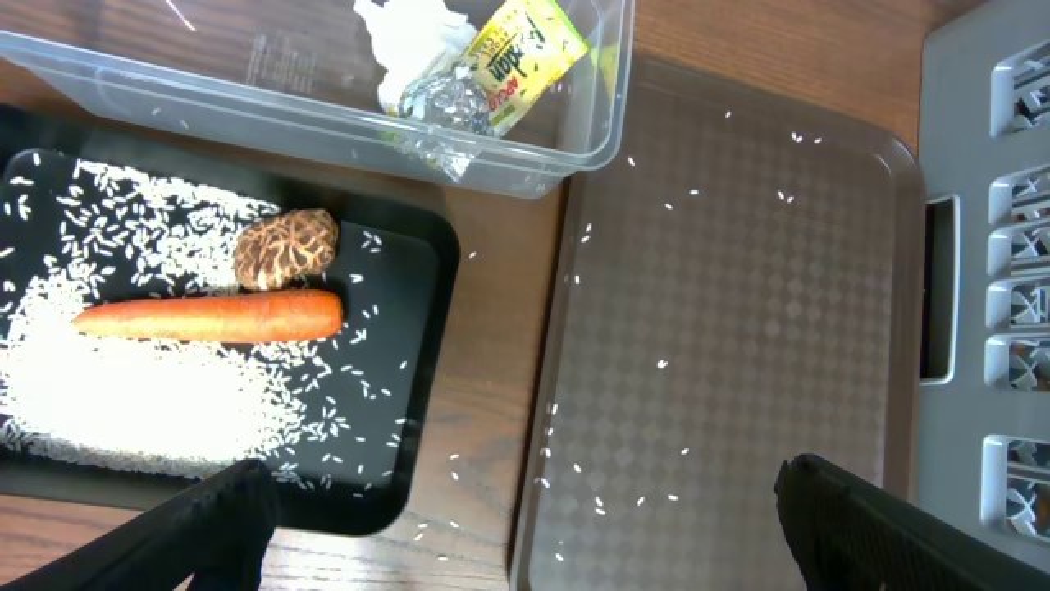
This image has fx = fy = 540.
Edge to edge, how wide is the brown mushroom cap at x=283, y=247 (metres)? Roughly 0.037 metres.
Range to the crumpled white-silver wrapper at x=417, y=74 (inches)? Roughly 12.8 inches.
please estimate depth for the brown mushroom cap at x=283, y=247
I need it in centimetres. Roughly 30.4 centimetres.
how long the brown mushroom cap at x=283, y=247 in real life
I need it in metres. Roughly 0.060 metres.
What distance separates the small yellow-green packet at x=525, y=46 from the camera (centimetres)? Roughly 33.3 centimetres.
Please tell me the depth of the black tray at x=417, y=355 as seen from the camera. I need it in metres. Roughly 0.337 metres.
